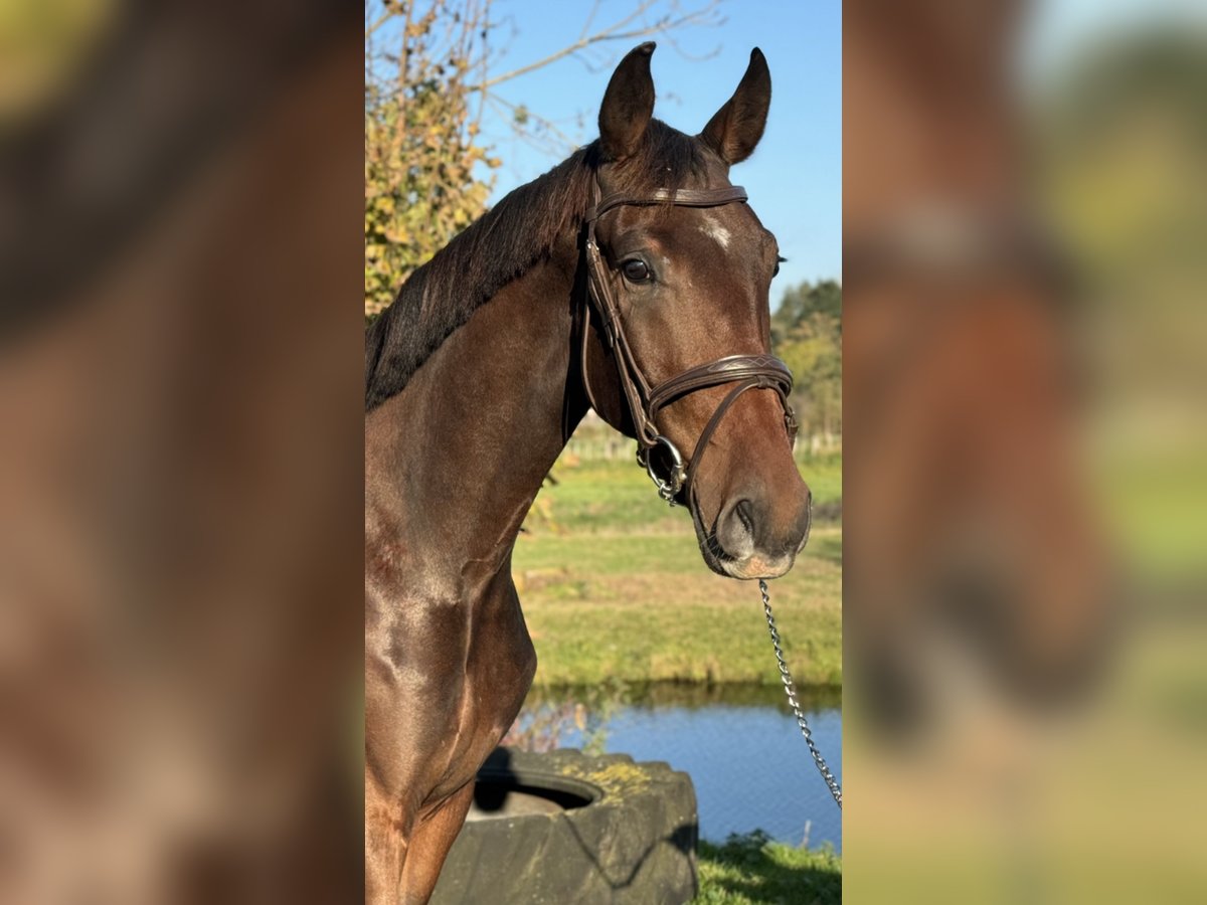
range to the metal lead chain: 212 cm
